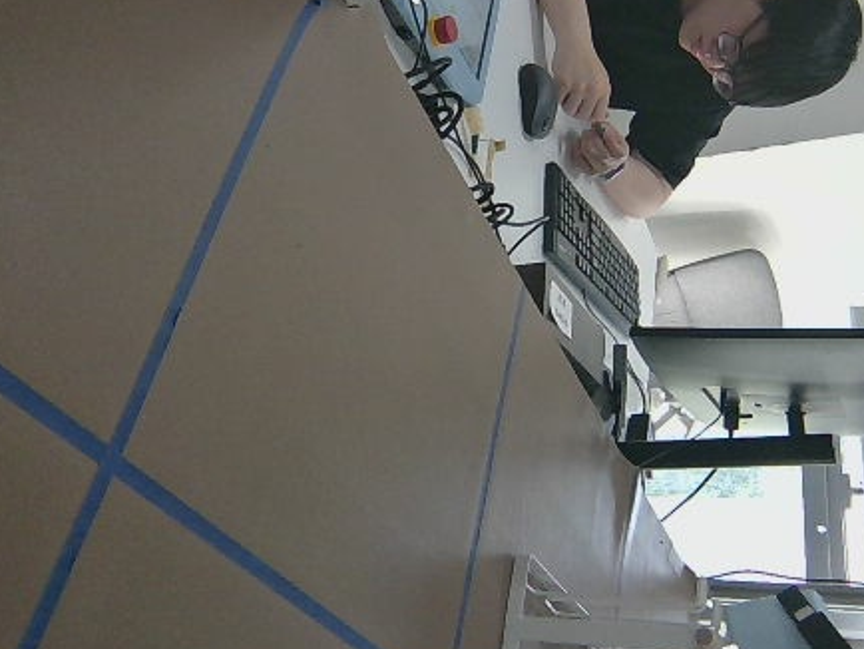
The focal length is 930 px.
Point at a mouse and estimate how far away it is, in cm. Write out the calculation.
Position in the image: (540, 98)
Edges: (535, 65), (542, 137)
Span in the image = sqrt((542 - 535)^2 + (137 - 65)^2) = 72 px
Physical span: about 9.8 cm
Distance from the camera = focal length * physical span / span in the image = 930 * 9.8 / 72 = 126.6 cm
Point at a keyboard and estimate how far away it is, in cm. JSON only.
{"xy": [580, 239], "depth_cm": 138.7}
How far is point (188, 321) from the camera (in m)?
0.49
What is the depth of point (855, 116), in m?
2.26
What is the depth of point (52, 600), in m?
0.39
